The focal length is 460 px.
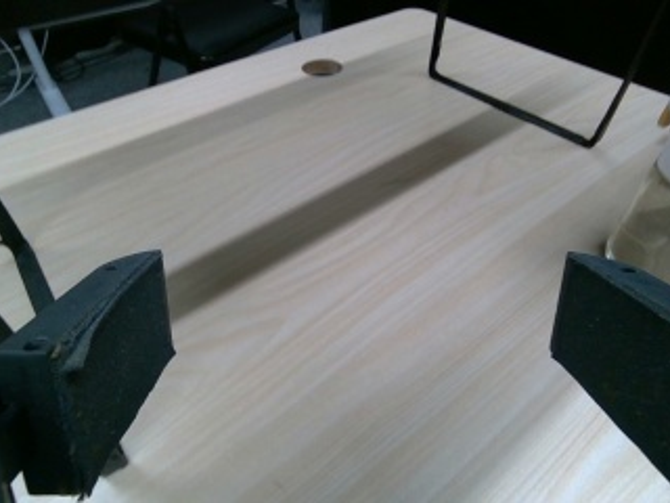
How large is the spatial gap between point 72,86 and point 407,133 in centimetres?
203.2

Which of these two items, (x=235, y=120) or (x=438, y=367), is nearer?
(x=438, y=367)

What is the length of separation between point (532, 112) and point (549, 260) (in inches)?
8.33

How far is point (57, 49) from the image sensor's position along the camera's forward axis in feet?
6.713

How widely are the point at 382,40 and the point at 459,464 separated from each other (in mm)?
523

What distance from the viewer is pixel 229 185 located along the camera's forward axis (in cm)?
35.8

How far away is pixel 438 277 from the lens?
29.7 centimetres

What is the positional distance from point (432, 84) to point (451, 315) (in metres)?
0.314

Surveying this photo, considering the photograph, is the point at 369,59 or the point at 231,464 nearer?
the point at 231,464

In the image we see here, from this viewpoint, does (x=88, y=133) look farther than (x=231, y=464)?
Yes

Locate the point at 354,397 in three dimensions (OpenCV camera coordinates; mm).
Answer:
(10, 75, 236)

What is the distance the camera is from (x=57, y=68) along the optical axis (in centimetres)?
206.5

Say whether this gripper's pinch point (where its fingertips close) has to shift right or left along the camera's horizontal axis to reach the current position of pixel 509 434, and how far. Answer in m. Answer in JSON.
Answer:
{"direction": "right", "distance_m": 0.080}

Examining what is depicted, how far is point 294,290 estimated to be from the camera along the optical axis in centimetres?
28.5

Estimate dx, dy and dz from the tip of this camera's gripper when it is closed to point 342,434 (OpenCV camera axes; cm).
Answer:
(-0.3, 8.2, 10.8)

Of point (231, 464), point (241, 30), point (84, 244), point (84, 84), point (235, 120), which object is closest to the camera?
point (231, 464)

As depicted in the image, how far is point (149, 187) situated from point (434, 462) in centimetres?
28.1

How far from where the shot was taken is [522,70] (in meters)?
0.527

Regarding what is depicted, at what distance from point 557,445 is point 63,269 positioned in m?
0.304

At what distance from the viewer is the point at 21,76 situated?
6.513ft

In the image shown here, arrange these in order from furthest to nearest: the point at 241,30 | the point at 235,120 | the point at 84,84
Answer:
1. the point at 84,84
2. the point at 241,30
3. the point at 235,120

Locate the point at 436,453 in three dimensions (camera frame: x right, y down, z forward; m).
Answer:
(0.048, 0.096, 0.217)

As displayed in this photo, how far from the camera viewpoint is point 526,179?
14.74 inches

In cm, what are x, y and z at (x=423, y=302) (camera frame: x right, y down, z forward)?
(5.5, 3.2, 28.3)

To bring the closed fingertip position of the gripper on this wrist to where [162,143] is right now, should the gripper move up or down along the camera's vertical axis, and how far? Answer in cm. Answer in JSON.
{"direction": "up", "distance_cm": 10.4}

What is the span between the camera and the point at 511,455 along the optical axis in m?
0.220

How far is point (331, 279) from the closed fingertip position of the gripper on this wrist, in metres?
0.179
